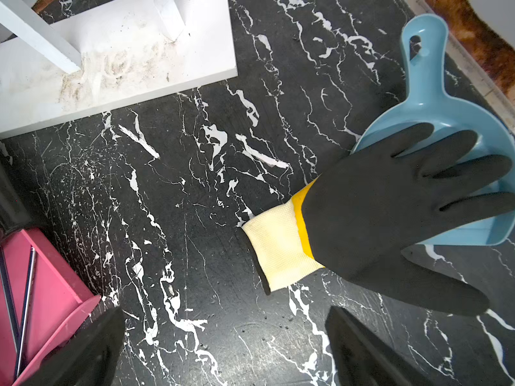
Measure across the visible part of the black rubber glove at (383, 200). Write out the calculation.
Physical span ≈ 13.9 cm
Endpoints: (372, 290), (392, 135)
Span in pixels = sqrt((392 - 372)^2 + (290 - 135)^2) = 156 px
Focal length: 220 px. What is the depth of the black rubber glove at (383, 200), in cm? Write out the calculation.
Distance = focal length * physical span / span in pixels = 220 * 13.9 / 156 = 19.6 cm
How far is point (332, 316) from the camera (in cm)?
9.8
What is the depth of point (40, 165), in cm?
33.4
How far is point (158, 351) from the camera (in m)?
0.264
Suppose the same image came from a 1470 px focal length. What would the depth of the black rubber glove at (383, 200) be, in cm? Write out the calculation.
Distance = focal length * physical span / span in pixels = 1470 * 13.9 / 156 = 131.0 cm
